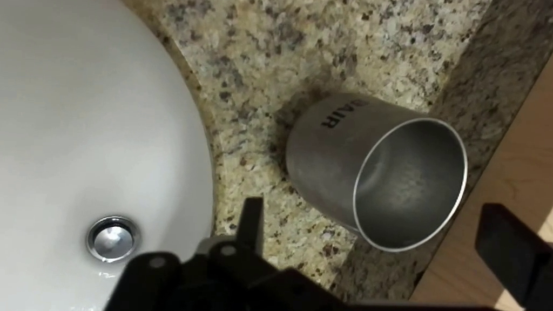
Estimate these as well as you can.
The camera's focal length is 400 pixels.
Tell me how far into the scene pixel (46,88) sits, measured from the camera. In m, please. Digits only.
0.349
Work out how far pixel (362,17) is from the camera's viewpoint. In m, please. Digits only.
0.296
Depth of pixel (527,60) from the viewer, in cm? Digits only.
27.8
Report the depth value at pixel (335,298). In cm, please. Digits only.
8.6
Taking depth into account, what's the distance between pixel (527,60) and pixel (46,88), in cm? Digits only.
38.1
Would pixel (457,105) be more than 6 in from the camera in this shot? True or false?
true
